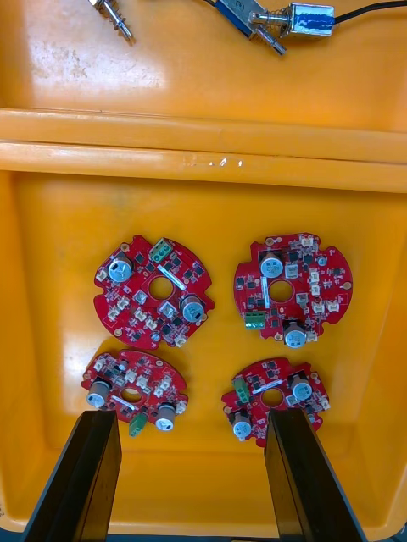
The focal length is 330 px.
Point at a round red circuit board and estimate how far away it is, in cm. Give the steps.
Pixel: (249, 390)
Endpoints: (226, 415), (321, 384)
Size in the image = √((321 - 226)² + (415 - 384)²) = 100 px
Real size ≈ 9.0 cm
Depth = focal length · real size / size in the image = 330 · 9.0 / 100 = 29.7 cm
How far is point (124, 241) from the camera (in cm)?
25.7
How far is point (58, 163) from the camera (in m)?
0.176
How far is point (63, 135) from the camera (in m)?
0.171
